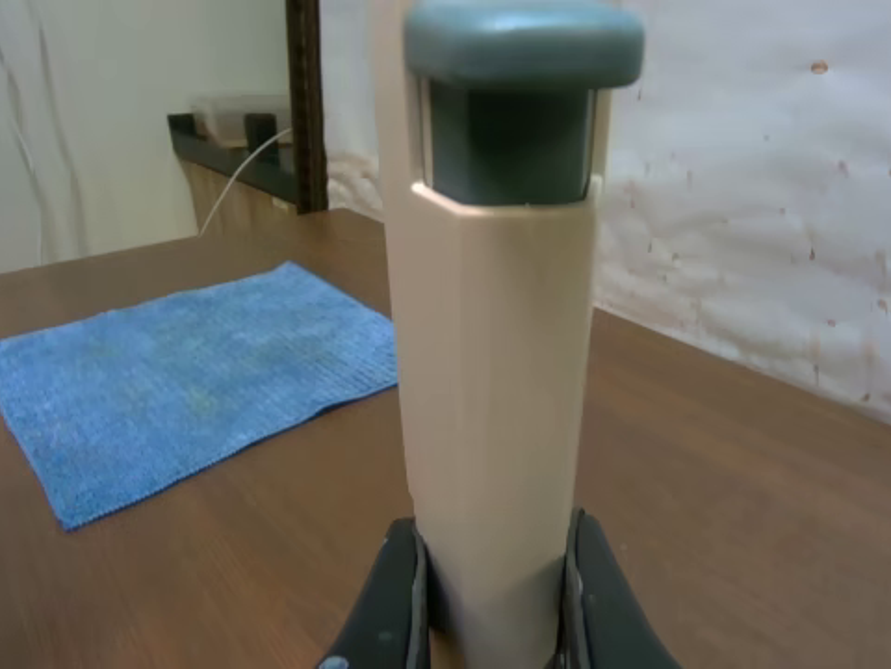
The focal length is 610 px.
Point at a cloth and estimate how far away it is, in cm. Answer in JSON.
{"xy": [145, 389], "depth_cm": 48.4}
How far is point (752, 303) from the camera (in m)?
0.53
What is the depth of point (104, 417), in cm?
45.1
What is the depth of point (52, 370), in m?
0.51
